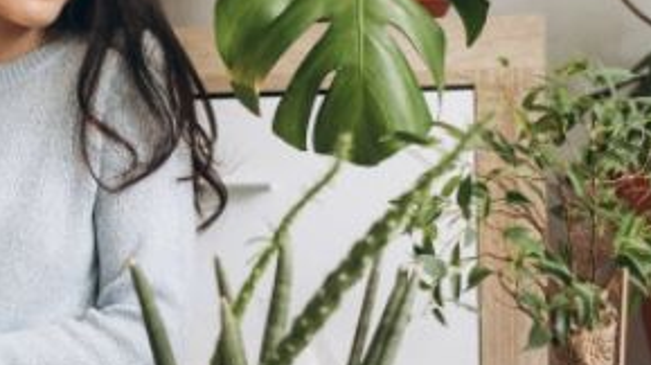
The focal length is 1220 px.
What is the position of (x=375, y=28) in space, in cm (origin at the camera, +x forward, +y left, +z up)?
(97, -4, 12)

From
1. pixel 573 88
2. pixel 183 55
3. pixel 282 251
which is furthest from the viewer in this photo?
pixel 573 88

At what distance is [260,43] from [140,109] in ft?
0.58

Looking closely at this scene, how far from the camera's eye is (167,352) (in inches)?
29.9

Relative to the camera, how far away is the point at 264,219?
1357 millimetres

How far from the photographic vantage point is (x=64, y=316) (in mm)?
1038

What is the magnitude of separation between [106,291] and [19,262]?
0.09 meters

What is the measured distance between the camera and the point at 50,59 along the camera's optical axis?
1.14 meters

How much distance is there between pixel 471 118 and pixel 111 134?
0.43m

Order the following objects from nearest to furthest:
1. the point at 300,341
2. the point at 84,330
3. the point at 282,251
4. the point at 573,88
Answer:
the point at 300,341
the point at 282,251
the point at 84,330
the point at 573,88

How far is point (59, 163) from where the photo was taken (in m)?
1.08

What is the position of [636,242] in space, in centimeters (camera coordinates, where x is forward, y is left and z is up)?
(99, -24, -5)

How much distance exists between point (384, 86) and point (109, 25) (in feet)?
1.06

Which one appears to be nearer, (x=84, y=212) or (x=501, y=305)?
(x=84, y=212)

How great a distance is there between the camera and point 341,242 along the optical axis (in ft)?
4.42

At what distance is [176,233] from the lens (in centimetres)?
105

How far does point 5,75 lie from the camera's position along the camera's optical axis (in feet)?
3.71

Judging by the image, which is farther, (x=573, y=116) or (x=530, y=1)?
(x=530, y=1)

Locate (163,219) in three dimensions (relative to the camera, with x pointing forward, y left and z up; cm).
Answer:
(104, 14, -3)

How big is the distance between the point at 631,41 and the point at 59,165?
996mm

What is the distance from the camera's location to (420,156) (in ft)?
3.93

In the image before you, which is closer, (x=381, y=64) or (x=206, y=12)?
(x=381, y=64)

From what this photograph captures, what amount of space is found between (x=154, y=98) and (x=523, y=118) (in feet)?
1.09
